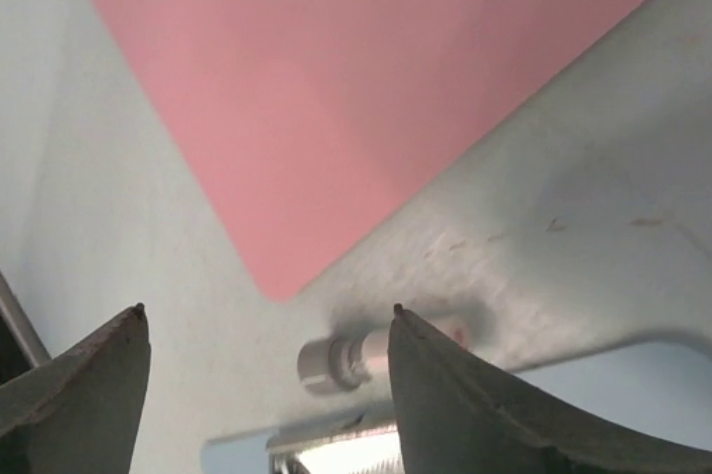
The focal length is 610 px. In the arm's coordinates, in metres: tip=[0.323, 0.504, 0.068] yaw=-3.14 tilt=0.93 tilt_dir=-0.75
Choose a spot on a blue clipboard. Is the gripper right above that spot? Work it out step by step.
Blue clipboard: pixel (644, 398)
Where the gripper would land: (380, 272)
Offset right in the picture ~ 0.073 m
Offset up in the picture ~ -0.012 m
Picture right, in the arm's axes = (cos(yaw), sin(yaw)) = (cos(-3.14), sin(-3.14)) = (-1.000, -0.002)
Picture up, in the arm's axes = (-sin(yaw), cos(yaw)) = (0.002, -1.000)
Move = offset right * picture right + offset up * picture up = 0.073 * (-1.000, -0.002) + (-0.012) * (0.002, -1.000) = (-0.073, 0.012) m
Target = tip + move = (0.323, 0.504) + (-0.073, 0.012) = (0.250, 0.516) m
Length of the move = sqrt((-0.073)**2 + 0.012**2) = 0.074 m
Lined up (within 0.02 m)? 0.074 >= 0.02, so no
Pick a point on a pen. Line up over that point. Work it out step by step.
Pen: pixel (349, 356)
Where the gripper would land: (380, 272)
Offset right in the picture ~ -0.002 m
Offset up in the picture ~ -0.025 m
Picture right, in the arm's axes = (cos(yaw), sin(yaw)) = (cos(-3.14), sin(-3.14)) = (-1.000, -0.002)
Picture up, in the arm's axes = (-sin(yaw), cos(yaw)) = (0.002, -1.000)
Move = offset right * picture right + offset up * picture up = -0.002 * (-1.000, -0.002) + (-0.025) * (0.002, -1.000) = (0.002, 0.025) m
Target = tip + move = (0.323, 0.504) + (0.002, 0.025) = (0.325, 0.529) m
Length of the move = sqrt(0.002**2 + 0.025**2) = 0.025 m
Lined up before moving (within 0.02 m)? 0.025 >= 0.02, so no
